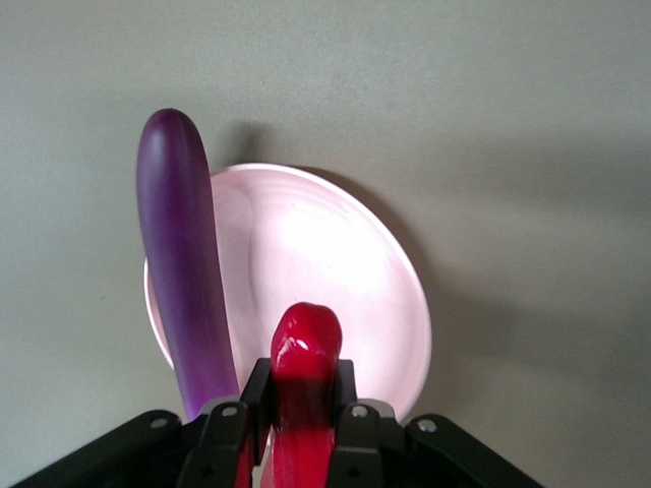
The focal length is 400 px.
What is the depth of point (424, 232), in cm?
23.0
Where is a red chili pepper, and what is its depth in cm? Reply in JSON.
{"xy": [304, 350], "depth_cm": 13.2}
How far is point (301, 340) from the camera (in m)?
0.13
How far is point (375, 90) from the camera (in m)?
0.22
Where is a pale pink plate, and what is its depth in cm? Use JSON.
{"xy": [335, 265], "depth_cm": 24.9}
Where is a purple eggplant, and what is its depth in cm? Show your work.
Location: (183, 273)
Opposite edges: (148, 267), (218, 258)
Size in the image = √((218 - 148)² + (267 - 258)²) = 71 px
Actual size ≈ 3.8 cm
Distance from the camera = focal length × actual size / size in the image = 400 × 3.8 / 71 = 21.4 cm
